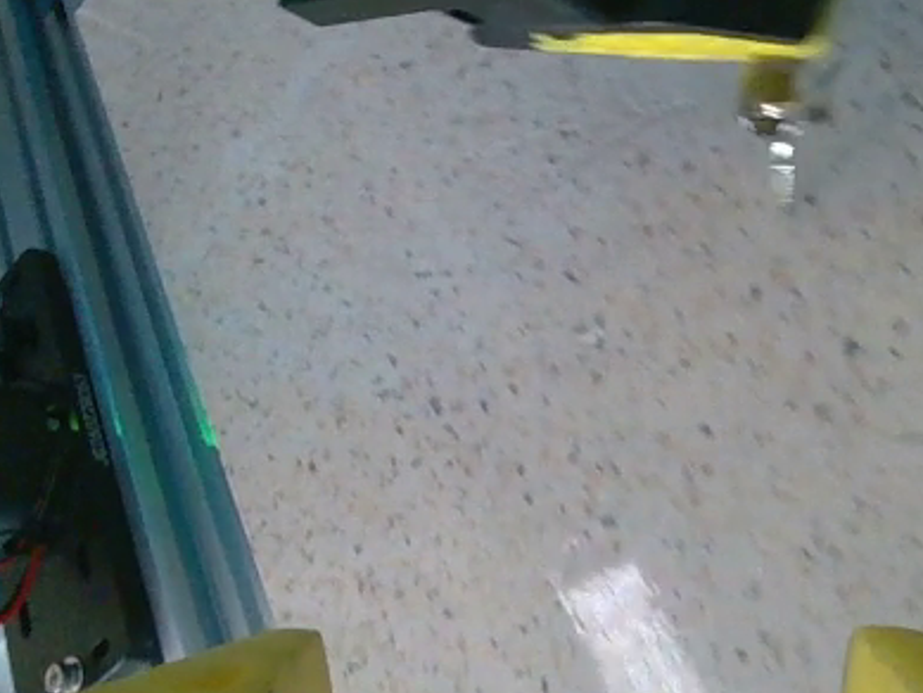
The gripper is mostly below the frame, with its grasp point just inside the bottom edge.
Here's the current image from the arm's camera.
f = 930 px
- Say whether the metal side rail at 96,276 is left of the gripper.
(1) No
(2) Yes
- 2
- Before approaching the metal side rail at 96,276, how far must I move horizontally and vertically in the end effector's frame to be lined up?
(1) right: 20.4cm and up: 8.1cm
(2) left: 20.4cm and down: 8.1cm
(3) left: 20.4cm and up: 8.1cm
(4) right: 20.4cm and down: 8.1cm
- 2
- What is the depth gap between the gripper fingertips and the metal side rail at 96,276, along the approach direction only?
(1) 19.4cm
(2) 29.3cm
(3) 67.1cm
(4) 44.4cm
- 2
